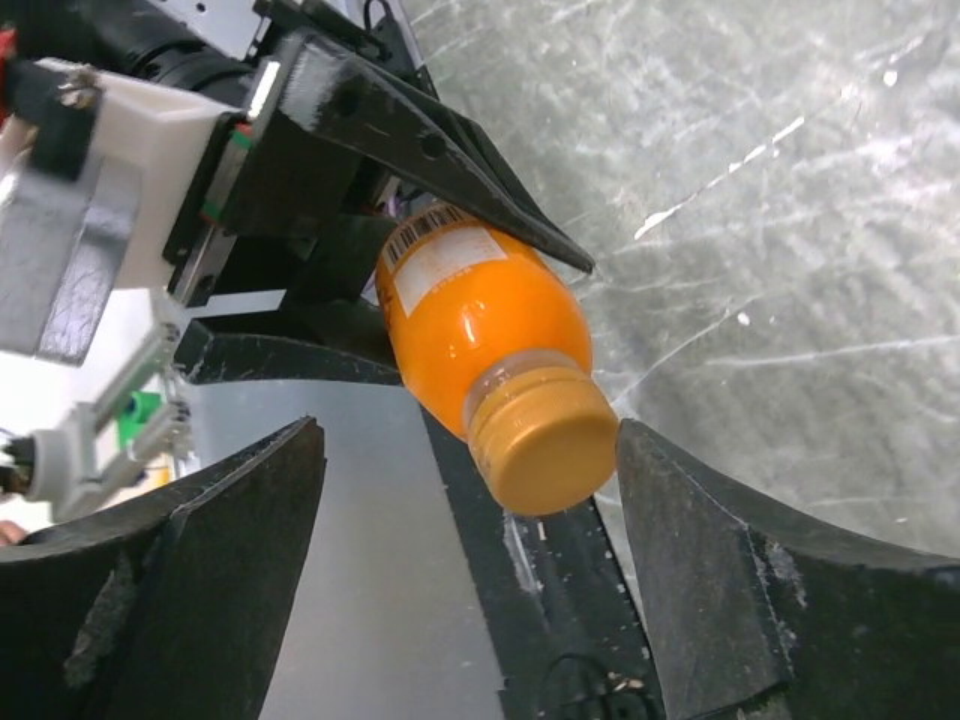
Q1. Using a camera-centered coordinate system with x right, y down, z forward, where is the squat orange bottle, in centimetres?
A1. [-0.1, -0.7, 16.7]

